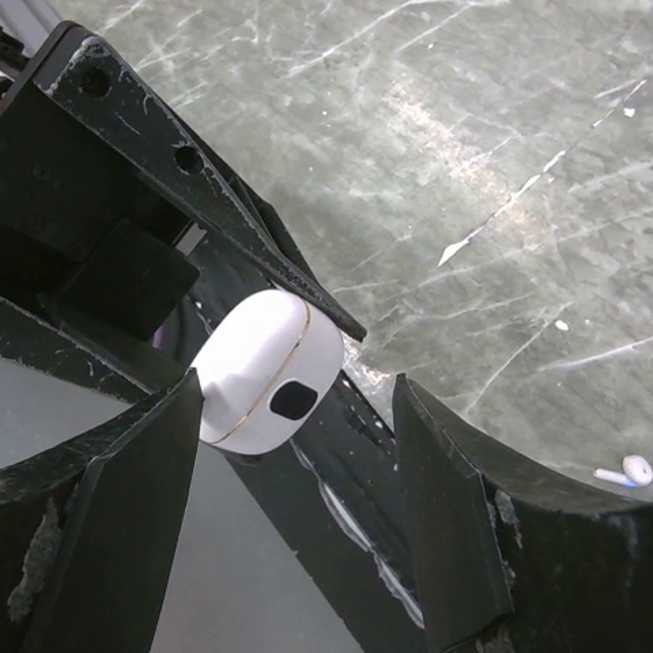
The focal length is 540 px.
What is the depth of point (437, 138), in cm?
38.1
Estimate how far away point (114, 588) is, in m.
0.088
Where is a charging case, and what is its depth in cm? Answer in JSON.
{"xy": [271, 361], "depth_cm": 15.7}
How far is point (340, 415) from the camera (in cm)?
39.4
